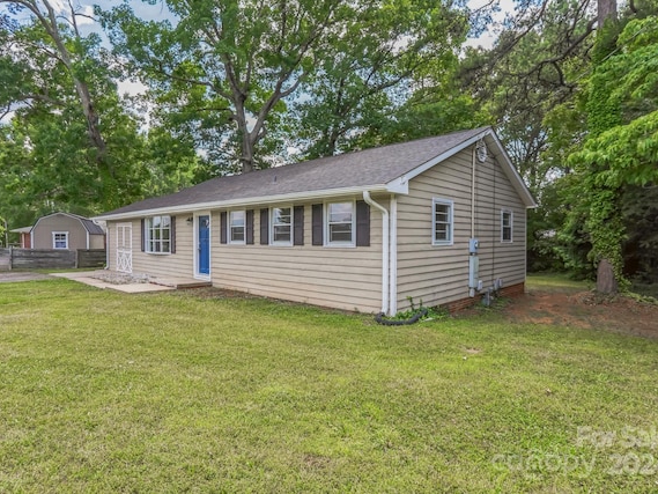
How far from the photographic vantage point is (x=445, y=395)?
11.1 ft

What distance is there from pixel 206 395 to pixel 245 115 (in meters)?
19.2

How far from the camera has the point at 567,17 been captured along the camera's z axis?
38.3ft

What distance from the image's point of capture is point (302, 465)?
2330 mm

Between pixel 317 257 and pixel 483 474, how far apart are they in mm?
5550

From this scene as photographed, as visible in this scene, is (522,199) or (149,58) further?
(149,58)

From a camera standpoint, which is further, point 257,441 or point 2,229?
point 2,229

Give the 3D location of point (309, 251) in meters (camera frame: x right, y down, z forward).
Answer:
(-0.41, 0.10, 7.71)

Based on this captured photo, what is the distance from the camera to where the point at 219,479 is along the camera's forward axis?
219cm

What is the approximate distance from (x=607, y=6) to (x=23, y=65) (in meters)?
22.2

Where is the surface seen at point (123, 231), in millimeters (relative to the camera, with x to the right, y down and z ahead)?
(-8094, -587, 14374)

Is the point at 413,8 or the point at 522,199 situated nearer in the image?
the point at 522,199

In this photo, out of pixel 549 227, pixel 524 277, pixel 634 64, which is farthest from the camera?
pixel 549 227

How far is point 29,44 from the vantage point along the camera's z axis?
16.9m

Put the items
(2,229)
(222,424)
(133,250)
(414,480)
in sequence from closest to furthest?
(414,480) < (222,424) < (133,250) < (2,229)

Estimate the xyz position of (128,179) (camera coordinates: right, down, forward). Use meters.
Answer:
(-10.80, -3.61, 19.73)

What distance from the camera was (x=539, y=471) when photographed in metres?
2.34

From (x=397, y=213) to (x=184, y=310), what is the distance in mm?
4433

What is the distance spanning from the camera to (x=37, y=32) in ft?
55.4

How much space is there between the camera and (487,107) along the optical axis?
51.9 feet

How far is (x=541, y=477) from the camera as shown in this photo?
7.52ft

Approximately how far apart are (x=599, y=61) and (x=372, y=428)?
418 inches

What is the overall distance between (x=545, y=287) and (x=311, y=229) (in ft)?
29.0
